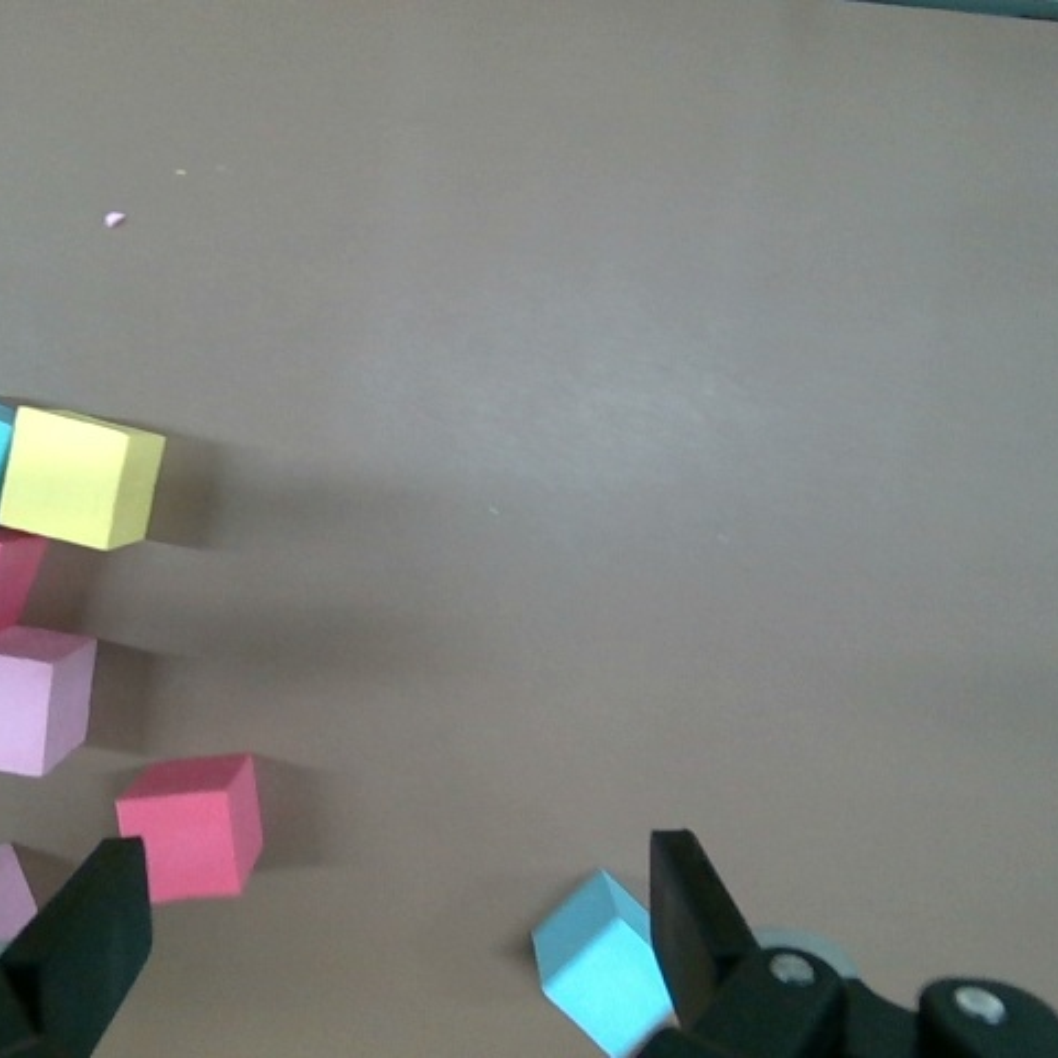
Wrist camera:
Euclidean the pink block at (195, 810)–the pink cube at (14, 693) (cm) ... 11.3
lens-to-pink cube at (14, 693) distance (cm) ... 44.8
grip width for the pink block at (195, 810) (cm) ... 6.8
